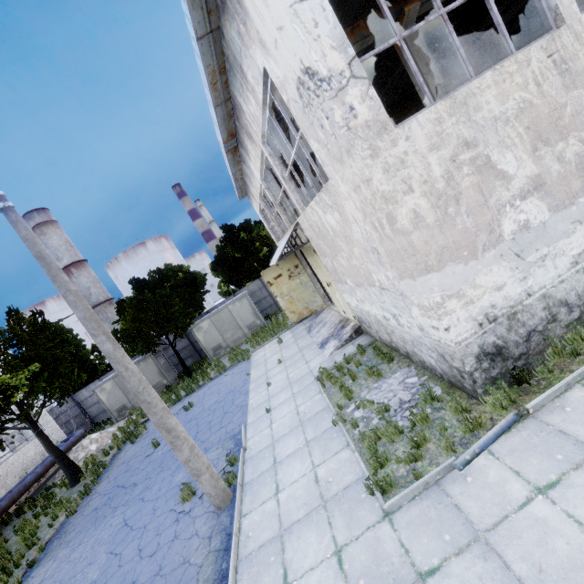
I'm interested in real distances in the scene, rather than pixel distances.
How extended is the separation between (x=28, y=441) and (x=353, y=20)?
30734 millimetres

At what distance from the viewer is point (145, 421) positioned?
19.0 m

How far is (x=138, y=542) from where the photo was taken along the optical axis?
8.01 m

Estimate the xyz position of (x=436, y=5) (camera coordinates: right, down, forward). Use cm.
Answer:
(256, -506, 516)

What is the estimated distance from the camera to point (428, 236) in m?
5.29

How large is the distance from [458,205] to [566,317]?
3.18 meters

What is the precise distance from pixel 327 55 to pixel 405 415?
7.26 meters

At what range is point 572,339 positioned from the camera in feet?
18.9

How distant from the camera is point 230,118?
11.4 m

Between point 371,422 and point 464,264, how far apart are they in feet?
13.8

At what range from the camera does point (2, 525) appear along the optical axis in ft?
53.9

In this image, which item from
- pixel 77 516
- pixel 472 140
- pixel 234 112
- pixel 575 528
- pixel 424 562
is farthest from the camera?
pixel 77 516

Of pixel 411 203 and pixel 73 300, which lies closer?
pixel 411 203

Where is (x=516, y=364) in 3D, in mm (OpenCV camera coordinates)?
(4402, 1420, 5715)

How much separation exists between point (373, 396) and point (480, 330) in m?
3.45

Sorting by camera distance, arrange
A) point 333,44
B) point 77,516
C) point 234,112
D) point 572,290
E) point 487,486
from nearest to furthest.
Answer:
point 487,486 → point 333,44 → point 572,290 → point 234,112 → point 77,516

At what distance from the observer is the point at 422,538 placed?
428 cm

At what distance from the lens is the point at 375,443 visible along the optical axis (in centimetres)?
632

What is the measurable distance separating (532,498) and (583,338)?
11.6 feet

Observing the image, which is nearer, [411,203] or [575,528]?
[575,528]

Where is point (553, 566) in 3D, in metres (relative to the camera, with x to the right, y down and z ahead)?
(2.96, 3.11, 3.31)

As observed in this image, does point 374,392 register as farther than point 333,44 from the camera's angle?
Yes

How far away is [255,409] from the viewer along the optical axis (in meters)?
11.5
